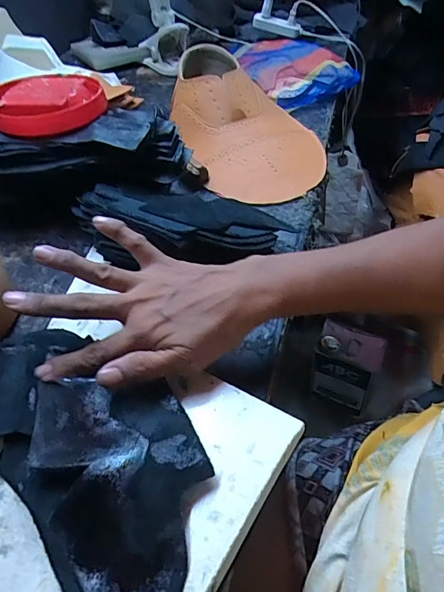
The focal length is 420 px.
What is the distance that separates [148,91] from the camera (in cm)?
74.4

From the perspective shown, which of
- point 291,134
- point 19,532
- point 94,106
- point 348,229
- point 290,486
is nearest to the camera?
point 19,532

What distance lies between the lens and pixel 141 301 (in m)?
0.315

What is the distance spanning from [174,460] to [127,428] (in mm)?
39

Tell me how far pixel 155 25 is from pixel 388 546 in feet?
2.882

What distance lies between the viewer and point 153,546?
0.245 meters

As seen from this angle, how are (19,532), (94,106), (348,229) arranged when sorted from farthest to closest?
(348,229), (94,106), (19,532)

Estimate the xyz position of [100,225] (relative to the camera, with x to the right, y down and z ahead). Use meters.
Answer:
(-0.094, -0.056, 0.340)

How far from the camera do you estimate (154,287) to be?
31.9cm

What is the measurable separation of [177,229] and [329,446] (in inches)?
8.92

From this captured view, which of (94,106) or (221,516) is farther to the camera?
(94,106)

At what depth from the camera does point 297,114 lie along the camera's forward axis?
2.109 feet

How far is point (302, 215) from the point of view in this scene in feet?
1.563

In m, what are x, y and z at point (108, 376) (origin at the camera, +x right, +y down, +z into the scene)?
(-0.074, 0.053, 0.292)

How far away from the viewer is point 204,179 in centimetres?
52.6

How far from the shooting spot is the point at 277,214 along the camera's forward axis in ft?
1.584

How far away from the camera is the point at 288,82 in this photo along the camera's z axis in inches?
26.60

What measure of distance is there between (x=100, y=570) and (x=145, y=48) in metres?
0.862

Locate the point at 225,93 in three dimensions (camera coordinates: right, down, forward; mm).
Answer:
(6, -274, 557)

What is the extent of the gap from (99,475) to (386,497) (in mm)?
163

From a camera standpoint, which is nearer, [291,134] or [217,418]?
[217,418]

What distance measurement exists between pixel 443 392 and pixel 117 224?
3.490 ft

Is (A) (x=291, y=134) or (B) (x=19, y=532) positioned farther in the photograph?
(A) (x=291, y=134)
